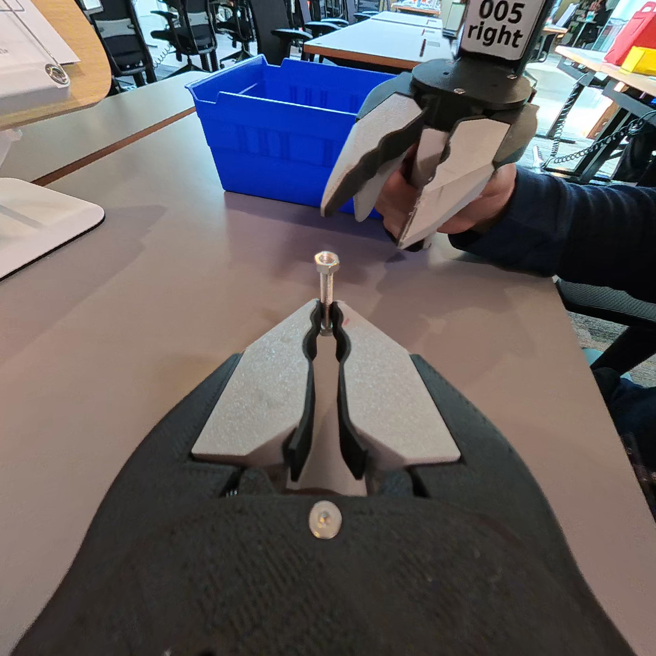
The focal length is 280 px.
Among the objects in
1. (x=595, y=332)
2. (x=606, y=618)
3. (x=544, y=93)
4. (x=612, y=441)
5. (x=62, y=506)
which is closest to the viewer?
(x=606, y=618)

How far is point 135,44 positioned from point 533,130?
136.14 inches

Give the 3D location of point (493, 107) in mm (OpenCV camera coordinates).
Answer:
(95, -127, 158)

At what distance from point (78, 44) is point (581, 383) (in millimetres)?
484

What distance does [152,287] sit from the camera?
0.780 feet

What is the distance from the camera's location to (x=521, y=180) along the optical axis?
25.1cm

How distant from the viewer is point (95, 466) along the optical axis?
0.152 metres

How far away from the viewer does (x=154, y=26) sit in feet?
10.839

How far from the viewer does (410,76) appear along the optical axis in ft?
0.597

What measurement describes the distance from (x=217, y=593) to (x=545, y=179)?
35.7cm

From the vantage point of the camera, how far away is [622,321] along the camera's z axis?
36.7 centimetres

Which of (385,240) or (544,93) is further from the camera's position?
(544,93)

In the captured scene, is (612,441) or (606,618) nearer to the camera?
(606,618)

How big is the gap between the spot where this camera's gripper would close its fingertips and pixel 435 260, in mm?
194

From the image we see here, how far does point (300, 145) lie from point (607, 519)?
14.63 inches

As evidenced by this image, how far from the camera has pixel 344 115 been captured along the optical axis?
250mm

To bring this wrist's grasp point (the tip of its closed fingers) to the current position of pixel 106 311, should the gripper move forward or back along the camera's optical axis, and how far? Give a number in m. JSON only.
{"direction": "forward", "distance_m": 0.065}

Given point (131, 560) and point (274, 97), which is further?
point (274, 97)

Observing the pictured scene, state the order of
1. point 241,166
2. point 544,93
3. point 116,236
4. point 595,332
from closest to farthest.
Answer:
point 116,236 < point 241,166 < point 595,332 < point 544,93

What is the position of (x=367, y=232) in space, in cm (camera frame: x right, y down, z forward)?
(4.6, -11.0, 31.9)

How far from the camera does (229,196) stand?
34.3cm

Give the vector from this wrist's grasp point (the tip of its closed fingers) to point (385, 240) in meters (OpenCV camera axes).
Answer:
(0.066, -0.084, 0.159)

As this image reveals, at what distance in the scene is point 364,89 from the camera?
38.9cm

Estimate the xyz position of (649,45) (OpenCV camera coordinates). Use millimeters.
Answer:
(2266, -1992, 1939)

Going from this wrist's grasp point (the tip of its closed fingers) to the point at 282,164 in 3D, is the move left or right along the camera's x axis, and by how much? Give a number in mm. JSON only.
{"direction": "left", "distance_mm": 50}

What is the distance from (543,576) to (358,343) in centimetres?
7.0

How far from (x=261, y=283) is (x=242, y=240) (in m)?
0.072
